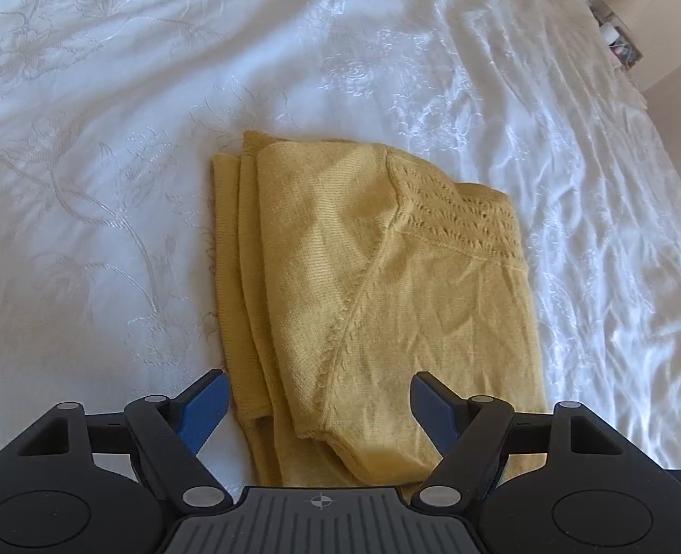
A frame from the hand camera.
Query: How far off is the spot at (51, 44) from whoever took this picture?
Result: 18.4 cm
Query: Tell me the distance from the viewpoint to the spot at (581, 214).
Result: 41.4 cm
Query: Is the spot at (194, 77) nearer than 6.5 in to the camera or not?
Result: no
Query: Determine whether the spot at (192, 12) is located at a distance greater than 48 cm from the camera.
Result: no
